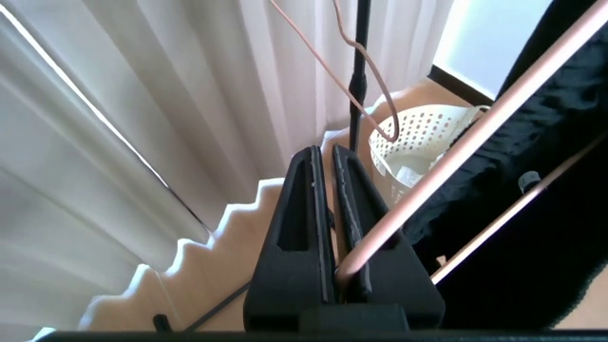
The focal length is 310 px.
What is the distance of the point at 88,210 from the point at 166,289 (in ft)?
1.663

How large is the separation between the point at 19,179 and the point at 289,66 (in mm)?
841

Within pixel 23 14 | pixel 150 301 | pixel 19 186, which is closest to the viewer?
pixel 23 14

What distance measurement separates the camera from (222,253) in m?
1.342

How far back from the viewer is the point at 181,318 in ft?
3.939

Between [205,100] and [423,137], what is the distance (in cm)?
94.2

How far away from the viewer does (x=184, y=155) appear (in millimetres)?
1072

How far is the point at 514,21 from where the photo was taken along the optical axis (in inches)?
50.61

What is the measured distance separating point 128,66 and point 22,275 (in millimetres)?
754

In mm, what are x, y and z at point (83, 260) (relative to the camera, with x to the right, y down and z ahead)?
(-759, 298, 1053)

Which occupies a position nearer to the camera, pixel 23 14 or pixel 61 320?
pixel 23 14

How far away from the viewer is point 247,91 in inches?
42.25

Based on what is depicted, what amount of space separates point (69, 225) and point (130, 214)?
174 millimetres

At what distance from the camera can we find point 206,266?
4.303 feet

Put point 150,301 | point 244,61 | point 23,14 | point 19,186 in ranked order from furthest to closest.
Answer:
1. point 150,301
2. point 244,61
3. point 19,186
4. point 23,14

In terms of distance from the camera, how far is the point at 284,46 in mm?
1036

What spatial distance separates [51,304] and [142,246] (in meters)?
0.349

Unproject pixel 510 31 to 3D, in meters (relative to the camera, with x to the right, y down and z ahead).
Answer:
(0.889, -0.613, 1.322)

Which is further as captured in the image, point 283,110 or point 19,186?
point 283,110

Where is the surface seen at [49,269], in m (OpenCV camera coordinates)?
(-0.824, 0.309, 0.992)

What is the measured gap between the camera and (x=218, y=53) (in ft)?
2.951

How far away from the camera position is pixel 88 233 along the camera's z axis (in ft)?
3.288

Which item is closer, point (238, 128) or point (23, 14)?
point (23, 14)
